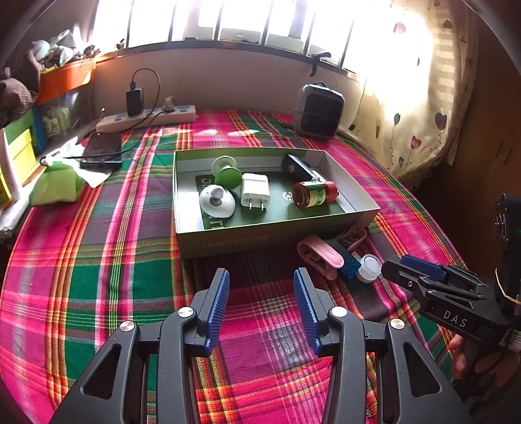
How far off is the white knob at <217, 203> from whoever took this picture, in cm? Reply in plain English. The camera is separated from the white knob at <217, 203> by 19.9 centimeters.
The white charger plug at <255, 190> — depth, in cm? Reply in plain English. Looking through the camera, the white charger plug at <255, 190> is about 22.5 centimeters away.
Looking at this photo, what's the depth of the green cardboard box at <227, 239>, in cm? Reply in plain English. From where the picture was taken, the green cardboard box at <227, 239> is about 16.7 centimeters away.
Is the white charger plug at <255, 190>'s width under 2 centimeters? no
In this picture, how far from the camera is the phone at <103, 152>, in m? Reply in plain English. The phone at <103, 152> lies at roughly 0.239 meters from the camera.
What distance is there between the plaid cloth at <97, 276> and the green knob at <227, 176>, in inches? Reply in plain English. A straight line from the plaid cloth at <97, 276> to the green knob at <227, 176> would be 7.0 inches long.
